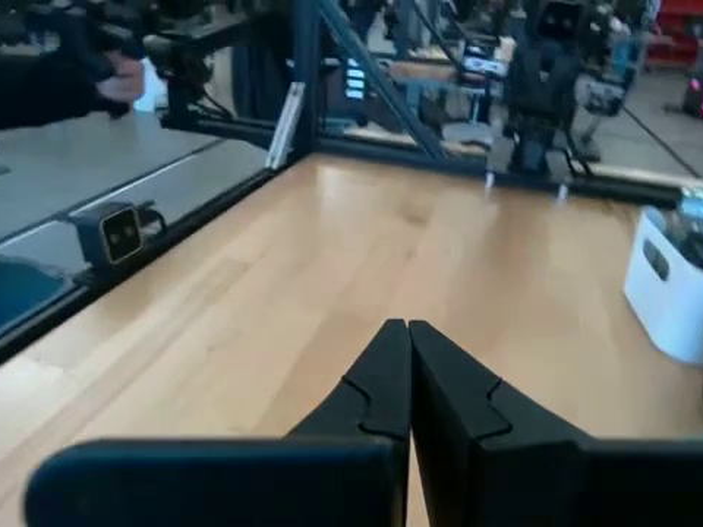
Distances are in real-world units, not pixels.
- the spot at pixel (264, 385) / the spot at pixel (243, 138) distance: 0.602 m.
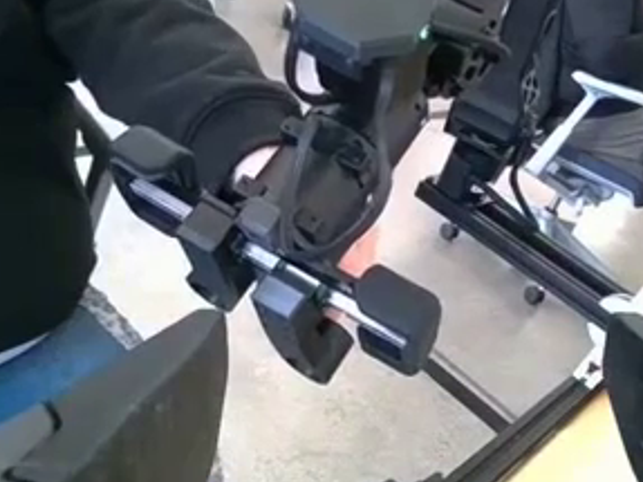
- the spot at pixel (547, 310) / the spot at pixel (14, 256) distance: 2.197 m.
